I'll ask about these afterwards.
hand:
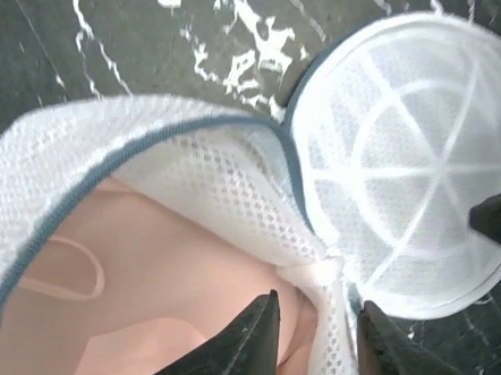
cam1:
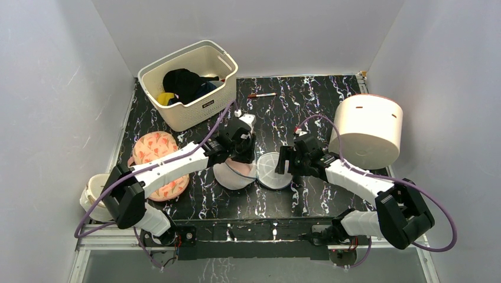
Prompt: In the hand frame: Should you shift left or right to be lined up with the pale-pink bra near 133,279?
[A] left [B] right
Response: [A]

